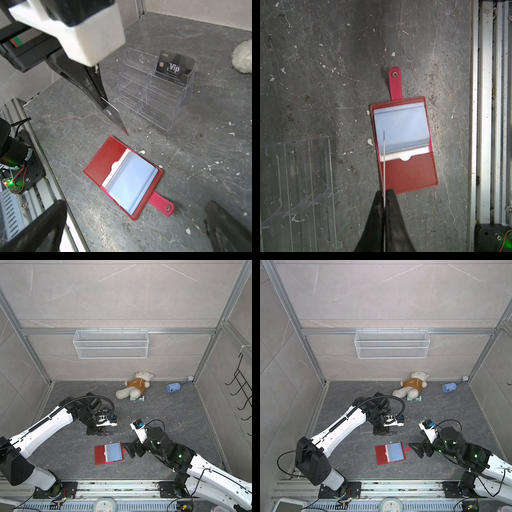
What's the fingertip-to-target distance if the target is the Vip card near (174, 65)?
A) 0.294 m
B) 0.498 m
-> A)
